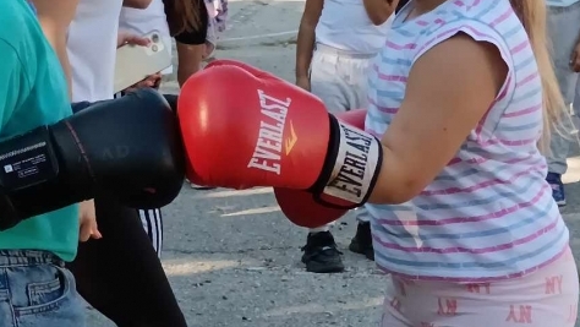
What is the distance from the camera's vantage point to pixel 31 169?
1898 millimetres

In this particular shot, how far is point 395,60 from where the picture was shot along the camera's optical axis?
7.42 feet

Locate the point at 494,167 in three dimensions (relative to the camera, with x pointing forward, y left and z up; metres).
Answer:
(2.23, -0.34, -0.01)

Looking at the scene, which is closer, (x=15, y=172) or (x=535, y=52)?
(x=15, y=172)

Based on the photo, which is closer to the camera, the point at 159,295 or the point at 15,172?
the point at 15,172

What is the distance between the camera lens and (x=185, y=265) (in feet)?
16.9

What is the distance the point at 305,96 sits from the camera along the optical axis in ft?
6.90

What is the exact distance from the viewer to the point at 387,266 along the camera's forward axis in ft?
7.67

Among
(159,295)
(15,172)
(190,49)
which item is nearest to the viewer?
(15,172)

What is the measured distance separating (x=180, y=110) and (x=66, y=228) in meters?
0.29

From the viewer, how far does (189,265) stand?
5.14 metres

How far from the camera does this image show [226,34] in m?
9.78

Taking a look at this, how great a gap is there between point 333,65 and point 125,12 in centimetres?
148

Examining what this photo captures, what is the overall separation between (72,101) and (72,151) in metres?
1.17

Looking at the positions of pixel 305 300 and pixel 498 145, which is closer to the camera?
pixel 498 145

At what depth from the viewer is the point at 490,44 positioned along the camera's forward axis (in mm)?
2127

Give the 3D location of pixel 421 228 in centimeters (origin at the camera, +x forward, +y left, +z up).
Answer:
(227, -22, -11)

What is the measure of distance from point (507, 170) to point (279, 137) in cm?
44

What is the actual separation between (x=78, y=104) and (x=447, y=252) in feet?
3.74

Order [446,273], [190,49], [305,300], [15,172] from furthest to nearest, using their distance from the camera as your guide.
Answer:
[190,49]
[305,300]
[446,273]
[15,172]

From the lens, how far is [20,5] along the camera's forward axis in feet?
6.59

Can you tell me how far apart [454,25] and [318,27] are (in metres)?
3.11

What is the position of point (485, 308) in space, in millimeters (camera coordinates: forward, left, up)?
(2239, -328, -243)
